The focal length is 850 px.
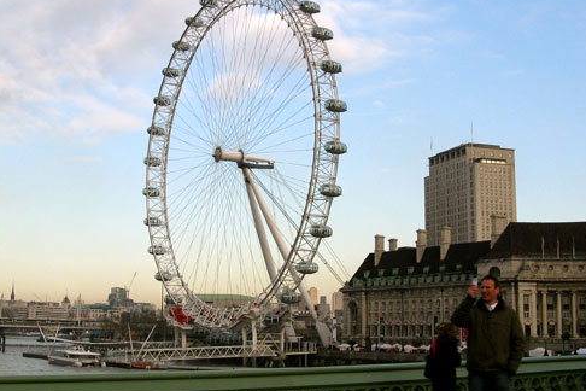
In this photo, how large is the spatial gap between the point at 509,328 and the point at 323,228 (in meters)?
48.9

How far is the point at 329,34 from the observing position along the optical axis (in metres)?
55.4

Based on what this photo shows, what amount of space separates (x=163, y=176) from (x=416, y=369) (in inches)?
2372

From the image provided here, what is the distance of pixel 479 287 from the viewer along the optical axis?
10.9 metres

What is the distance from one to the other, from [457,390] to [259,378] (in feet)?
12.1

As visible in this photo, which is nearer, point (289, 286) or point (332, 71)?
point (332, 71)

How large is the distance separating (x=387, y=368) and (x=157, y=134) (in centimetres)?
6036

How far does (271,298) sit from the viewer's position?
241ft

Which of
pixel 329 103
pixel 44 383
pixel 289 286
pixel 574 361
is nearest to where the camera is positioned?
pixel 44 383

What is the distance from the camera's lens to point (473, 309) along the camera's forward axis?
10135mm

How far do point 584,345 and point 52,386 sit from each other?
76.6 m

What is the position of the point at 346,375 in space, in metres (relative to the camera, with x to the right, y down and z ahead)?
(0.76, 2.55, 12.09)

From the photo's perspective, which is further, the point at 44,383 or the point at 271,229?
the point at 271,229

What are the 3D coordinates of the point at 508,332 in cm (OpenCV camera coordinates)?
(251, 159, 996)

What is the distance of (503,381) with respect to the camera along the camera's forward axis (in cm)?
990

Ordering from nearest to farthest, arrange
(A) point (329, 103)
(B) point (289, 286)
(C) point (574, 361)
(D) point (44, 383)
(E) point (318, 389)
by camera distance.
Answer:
(D) point (44, 383), (E) point (318, 389), (C) point (574, 361), (A) point (329, 103), (B) point (289, 286)

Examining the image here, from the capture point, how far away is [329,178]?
5704 centimetres

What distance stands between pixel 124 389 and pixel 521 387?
22.5 feet

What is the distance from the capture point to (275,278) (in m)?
69.4

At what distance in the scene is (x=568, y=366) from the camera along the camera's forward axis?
585 inches

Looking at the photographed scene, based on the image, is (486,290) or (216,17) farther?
(216,17)

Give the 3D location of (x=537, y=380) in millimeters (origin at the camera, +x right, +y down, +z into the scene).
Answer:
(4074, 3088, 14283)

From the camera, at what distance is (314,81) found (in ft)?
181
